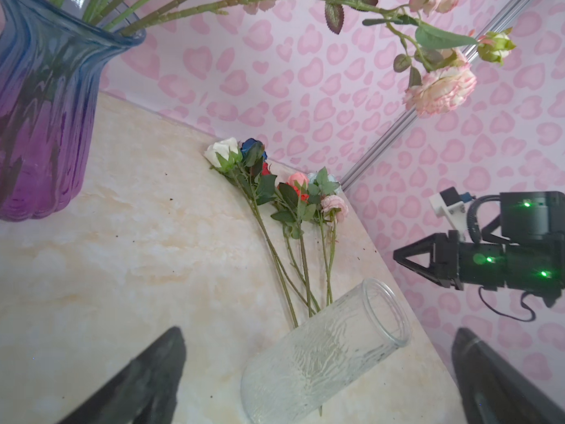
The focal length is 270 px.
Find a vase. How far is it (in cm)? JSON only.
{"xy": [360, 328], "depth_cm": 25.4}
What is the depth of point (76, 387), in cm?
23.5
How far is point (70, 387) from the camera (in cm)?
23.2
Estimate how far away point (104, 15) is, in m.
0.235
